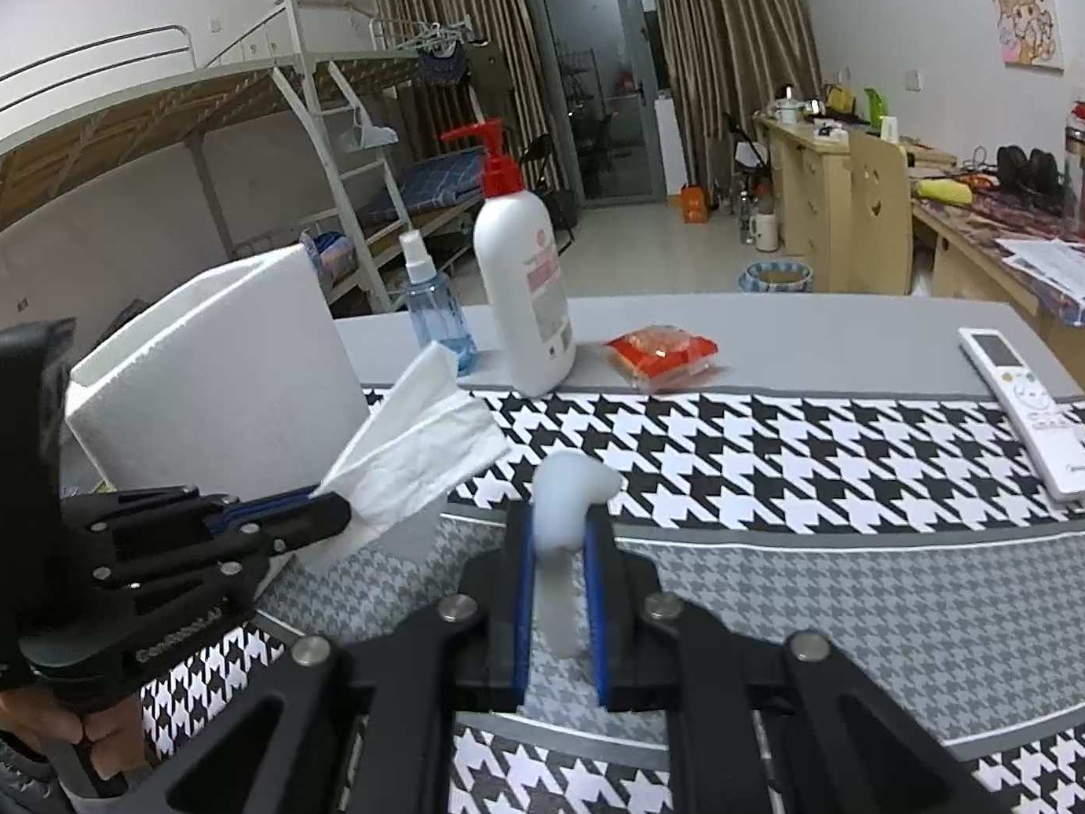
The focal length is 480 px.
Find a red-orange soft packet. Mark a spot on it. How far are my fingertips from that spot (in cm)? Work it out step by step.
Where the fingertips would meet: pixel (562, 523), depth ≈ 12.9 cm
Red-orange soft packet: pixel (659, 357), depth ≈ 33.0 cm
Ahead = object depth - fingertip depth = 33.0 - 12.9 = 20.1 cm
Right of the fingertips ≈ 6.9 cm
Down from the fingertips ≈ -6.0 cm
Distance = √(ahead² + right² + down²) = √(20.1² + 6.9² + (-6.0)²) = 22.1 cm
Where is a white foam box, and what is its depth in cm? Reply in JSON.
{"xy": [231, 389], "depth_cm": 22.0}
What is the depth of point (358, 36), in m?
2.92
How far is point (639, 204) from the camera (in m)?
3.73
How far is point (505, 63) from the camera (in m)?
3.12
